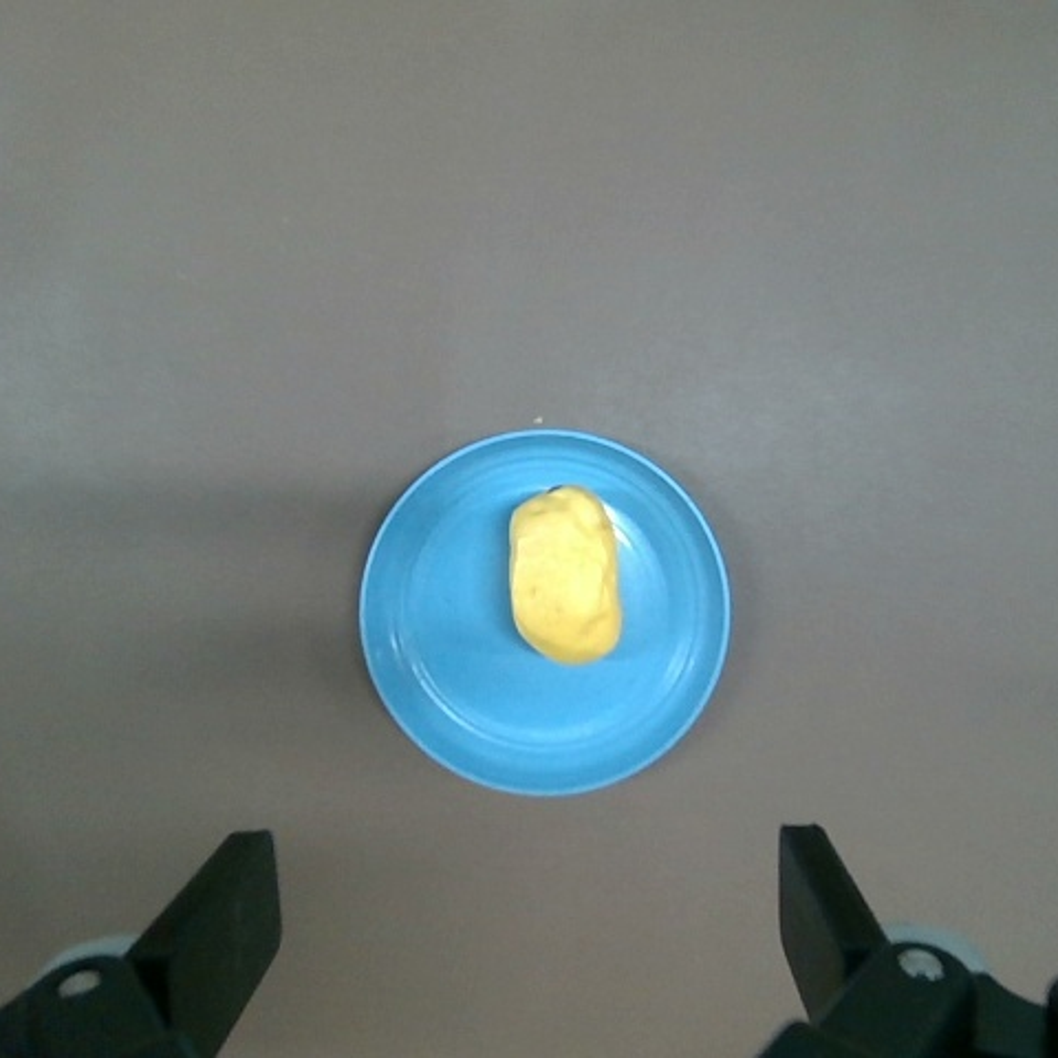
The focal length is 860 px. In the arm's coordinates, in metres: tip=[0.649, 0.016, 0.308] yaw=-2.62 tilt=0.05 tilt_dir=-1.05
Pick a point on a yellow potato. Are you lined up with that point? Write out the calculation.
Yellow potato: pixel (567, 611)
Spot straight below the gripper: (558, 616)
Error right in the picture ≈ 0.004 m
Error up in the picture ≈ 0.002 m
Picture right, in the arm's axes = (cos(yaw), sin(yaw)) = (cos(-2.62), sin(-2.62)) = (-0.867, -0.498)
Picture up, in the arm's axes = (-sin(yaw), cos(yaw)) = (0.498, -0.867)
Move = error right × picture right + error up × picture up = 0.004 × (-0.867, -0.498) + 0.002 × (0.498, -0.867) = (-0.002, -0.004) m
New position = tip + move = (0.649, 0.016) + (-0.002, -0.004) = (0.647, 0.012) m
Distance to move = √((-0.002)² + (-0.004)²) = 0.004 m
Lined up (within 0.02 m)? 0.004 < 0.02, so yes
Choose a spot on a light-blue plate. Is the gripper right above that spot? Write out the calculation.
Light-blue plate: pixel (519, 721)
Spot straight below the gripper: (558, 616)
Error right in the picture ≈ -0.024 m
Error up in the picture ≈ -0.064 m
Picture right, in the arm's axes = (cos(yaw), sin(yaw)) = (cos(-2.62), sin(-2.62)) = (-0.867, -0.498)
Picture up, in the arm's axes = (-sin(yaw), cos(yaw)) = (0.498, -0.867)
Move = error right × picture right + error up × picture up = -0.024 × (-0.867, -0.498) + (-0.064) × (0.498, -0.867) = (-0.011, 0.067) m
New position = tip + move = (0.649, 0.016) + (-0.011, 0.067) = (0.638, 0.083) m
Distance to move = √((-0.011)² + 0.067²) = 0.068 m
Lined up (within 0.02 m)? 0.068 ≥ 0.02, so no
